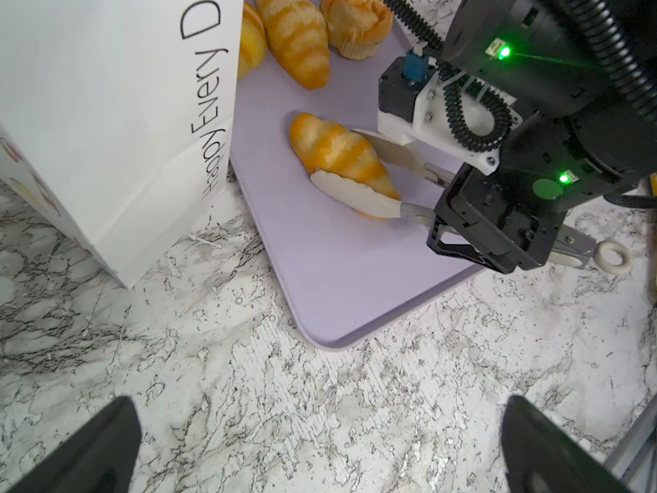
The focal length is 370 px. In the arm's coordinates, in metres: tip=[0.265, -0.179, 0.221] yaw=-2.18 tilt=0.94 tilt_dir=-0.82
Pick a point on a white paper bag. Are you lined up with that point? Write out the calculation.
White paper bag: at (57, 35)
Going straight down, the gripper lands at: (233, 404)
Error right in the picture ≈ -0.078 m
Error up in the picture ≈ 0.092 m
Picture right, in the arm's axes = (cos(yaw), sin(yaw)) = (cos(-2.18), sin(-2.18)) = (-0.572, -0.820)
Picture up, in the arm's axes = (-sin(yaw), cos(yaw)) = (0.820, -0.572)
Move = error right × picture right + error up × picture up = -0.078 × (-0.572, -0.820) + 0.092 × (0.820, -0.572) = (0.120, 0.011) m
Goal = tip + move = (0.265, -0.179) + (0.120, 0.011) = (0.385, -0.168) m
Length of the move = √(0.120² + 0.011²) = 0.121 m
Lined up (within 0.02 m)? 0.121 ≥ 0.02, so no
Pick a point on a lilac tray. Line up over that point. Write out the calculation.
Lilac tray: at (344, 278)
Going straight down, the gripper lands at: (233, 404)
Error right in the picture ≈ 0.091 m
Error up in the picture ≈ 0.095 m
Picture right, in the arm's axes = (cos(yaw), sin(yaw)) = (cos(-2.18), sin(-2.18)) = (-0.572, -0.820)
Picture up, in the arm's axes = (-sin(yaw), cos(yaw)) = (0.820, -0.572)
Move = error right × picture right + error up × picture up = 0.091 × (-0.572, -0.820) + 0.095 × (0.820, -0.572) = (0.026, -0.129) m
Goal = tip + move = (0.265, -0.179) + (0.026, -0.129) = (0.291, -0.308) m
Length of the move = √(0.026² + (-0.129)²) = 0.132 m
Lined up already (within 0.02 m)? 0.132 ≥ 0.02, so no
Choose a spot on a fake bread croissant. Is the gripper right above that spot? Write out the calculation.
Fake bread croissant: at (339, 155)
Going straight down, the gripper lands at: (233, 404)
Error right in the picture ≈ 0.076 m
Error up in the picture ≈ 0.193 m
Picture right, in the arm's axes = (cos(yaw), sin(yaw)) = (cos(-2.18), sin(-2.18)) = (-0.572, -0.820)
Picture up, in the arm's axes = (-sin(yaw), cos(yaw)) = (0.820, -0.572)
Move = error right × picture right + error up × picture up = 0.076 × (-0.572, -0.820) + 0.193 × (0.820, -0.572) = (0.115, -0.173) m
Goal = tip + move = (0.265, -0.179) + (0.115, -0.173) = (0.380, -0.352) m
Length of the move = √(0.115² + (-0.173)²) = 0.208 m
Lined up (within 0.02 m)? 0.208 ≥ 0.02, so no
